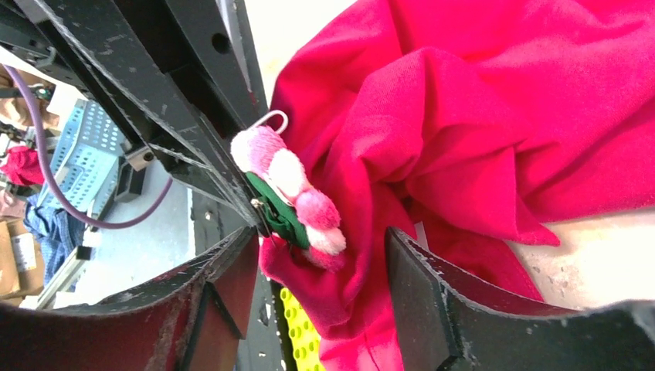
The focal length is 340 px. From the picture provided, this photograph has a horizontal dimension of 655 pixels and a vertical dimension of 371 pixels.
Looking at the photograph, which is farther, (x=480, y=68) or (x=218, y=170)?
(x=480, y=68)

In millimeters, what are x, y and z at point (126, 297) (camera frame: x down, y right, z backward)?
(24, -45, -73)

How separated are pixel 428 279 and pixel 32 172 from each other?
2.91 m

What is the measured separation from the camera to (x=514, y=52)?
183mm

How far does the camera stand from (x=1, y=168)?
7.040 ft

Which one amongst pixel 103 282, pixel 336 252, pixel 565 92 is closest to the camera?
pixel 336 252

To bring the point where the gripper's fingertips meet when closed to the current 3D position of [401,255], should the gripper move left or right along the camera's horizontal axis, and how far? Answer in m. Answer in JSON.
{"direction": "right", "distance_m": 0.030}

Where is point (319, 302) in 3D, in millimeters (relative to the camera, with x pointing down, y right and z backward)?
(46, -3, -135)

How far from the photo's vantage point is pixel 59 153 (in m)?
0.78

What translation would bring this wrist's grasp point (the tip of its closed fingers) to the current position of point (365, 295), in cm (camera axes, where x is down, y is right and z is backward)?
(2.9, 2.2, -0.6)

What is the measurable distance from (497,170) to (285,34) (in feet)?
1.04

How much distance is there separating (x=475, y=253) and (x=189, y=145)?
14.7cm

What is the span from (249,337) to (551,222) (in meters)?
0.25

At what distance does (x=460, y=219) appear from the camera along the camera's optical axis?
165 millimetres

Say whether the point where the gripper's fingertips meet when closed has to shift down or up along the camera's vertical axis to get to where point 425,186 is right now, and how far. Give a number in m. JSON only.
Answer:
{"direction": "up", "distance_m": 0.021}

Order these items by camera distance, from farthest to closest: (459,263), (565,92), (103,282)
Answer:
(103,282) → (459,263) → (565,92)

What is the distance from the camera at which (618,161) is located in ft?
0.44

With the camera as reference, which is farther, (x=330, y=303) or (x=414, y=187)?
(x=414, y=187)

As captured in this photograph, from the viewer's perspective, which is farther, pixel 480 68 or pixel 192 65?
pixel 480 68

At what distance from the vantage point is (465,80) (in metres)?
0.14

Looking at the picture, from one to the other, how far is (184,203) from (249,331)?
0.21 metres

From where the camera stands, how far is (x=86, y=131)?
62.6 cm

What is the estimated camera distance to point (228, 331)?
0.11m

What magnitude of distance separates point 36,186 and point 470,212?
11.016ft

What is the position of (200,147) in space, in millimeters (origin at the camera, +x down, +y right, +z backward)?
(-17, -53, -139)

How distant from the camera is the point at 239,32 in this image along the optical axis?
0.48 m

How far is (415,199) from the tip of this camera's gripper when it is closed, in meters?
0.07
